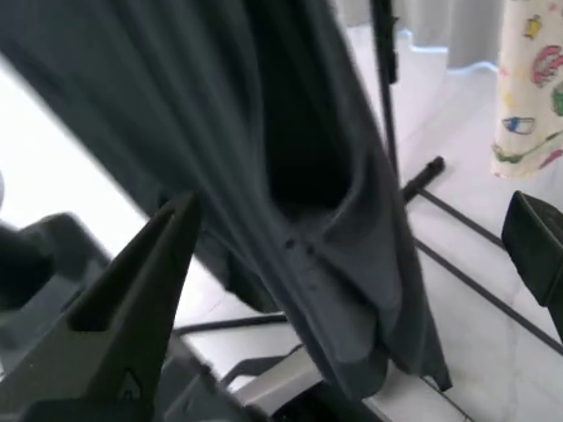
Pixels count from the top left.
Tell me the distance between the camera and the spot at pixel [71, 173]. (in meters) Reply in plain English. 1.58m.
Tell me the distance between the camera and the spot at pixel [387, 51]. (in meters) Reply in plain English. 0.75m.
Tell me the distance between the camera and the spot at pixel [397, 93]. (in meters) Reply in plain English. 1.40m.
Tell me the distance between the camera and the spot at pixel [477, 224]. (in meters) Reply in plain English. 1.05m.
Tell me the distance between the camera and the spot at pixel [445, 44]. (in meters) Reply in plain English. 1.41m.
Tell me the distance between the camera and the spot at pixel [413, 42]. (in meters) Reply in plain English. 1.50m.
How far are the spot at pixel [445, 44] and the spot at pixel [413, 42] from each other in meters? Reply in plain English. The distance is about 0.13m.
